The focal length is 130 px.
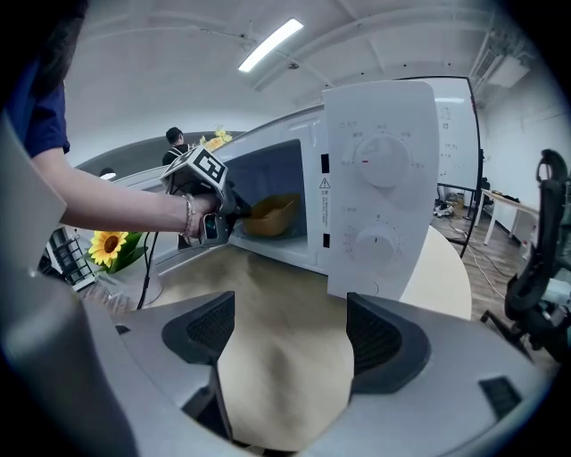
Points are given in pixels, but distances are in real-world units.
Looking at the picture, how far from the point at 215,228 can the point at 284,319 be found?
17.0 centimetres

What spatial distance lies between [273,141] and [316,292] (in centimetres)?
23.6

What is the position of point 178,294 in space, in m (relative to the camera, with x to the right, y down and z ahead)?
(-0.220, 0.135, 0.215)

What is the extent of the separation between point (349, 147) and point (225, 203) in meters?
0.182

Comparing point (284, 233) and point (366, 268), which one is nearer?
point (366, 268)

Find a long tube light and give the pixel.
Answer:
(270,45)

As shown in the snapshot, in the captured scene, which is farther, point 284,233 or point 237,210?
point 284,233

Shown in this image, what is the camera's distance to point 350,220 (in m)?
0.125

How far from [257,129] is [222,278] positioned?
28.1cm

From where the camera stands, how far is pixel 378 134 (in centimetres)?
8.1

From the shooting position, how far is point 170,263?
28.6 cm

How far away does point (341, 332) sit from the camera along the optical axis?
13.6cm

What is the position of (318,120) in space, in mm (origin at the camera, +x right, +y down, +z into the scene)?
(37, -122, 128)

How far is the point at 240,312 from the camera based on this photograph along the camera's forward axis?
180mm

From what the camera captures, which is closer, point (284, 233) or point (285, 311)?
point (285, 311)

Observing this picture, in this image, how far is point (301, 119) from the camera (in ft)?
0.451

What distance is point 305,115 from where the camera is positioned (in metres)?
0.133

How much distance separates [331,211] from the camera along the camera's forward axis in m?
0.135
